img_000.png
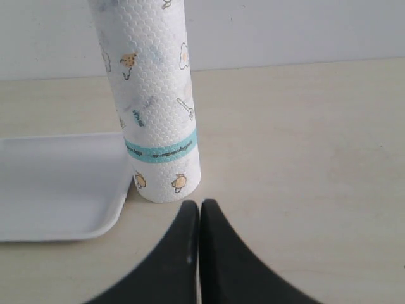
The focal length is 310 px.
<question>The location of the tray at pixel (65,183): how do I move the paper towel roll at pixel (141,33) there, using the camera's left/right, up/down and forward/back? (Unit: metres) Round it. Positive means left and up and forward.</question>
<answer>(+0.13, -0.14, +0.15)</answer>
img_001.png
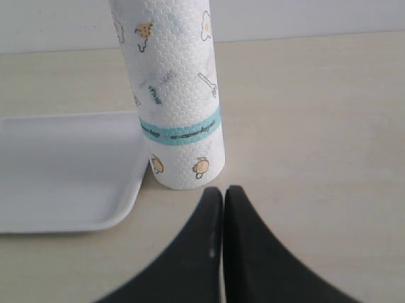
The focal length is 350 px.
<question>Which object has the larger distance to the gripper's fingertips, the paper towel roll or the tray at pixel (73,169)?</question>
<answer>tray</answer>
